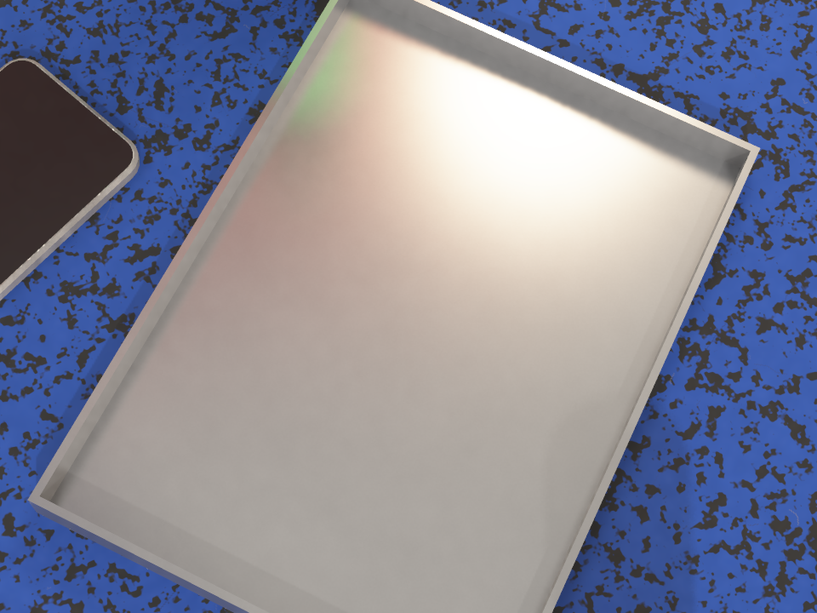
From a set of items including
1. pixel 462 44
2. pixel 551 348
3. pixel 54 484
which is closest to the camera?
pixel 54 484

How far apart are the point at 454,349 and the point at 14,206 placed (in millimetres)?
183

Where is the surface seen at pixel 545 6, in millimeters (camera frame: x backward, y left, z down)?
(-651, -60, -131)

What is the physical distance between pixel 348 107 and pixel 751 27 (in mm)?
181

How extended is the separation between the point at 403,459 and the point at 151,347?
0.11 metres

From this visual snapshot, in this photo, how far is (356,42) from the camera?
2.084 ft

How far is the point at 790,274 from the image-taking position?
610mm

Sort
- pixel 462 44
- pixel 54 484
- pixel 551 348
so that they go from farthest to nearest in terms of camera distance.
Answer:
pixel 462 44 > pixel 551 348 > pixel 54 484

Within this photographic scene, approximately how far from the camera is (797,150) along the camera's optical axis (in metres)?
0.63

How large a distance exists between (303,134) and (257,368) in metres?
0.10

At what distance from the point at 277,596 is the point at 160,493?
0.06 m

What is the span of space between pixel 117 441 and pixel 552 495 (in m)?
0.17

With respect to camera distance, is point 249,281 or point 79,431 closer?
point 79,431

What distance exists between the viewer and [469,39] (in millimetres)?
633

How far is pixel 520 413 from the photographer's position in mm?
578

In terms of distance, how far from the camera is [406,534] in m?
0.56

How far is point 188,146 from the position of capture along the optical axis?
61.6cm

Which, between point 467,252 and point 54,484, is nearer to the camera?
point 54,484

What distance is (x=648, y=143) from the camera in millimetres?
625

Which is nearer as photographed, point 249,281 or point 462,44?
point 249,281

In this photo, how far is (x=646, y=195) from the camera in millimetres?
616

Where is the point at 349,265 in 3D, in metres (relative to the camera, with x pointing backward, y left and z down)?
(-0.597, 0.024, -0.016)

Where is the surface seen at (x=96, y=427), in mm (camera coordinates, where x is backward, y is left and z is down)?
(-567, 118, 46)
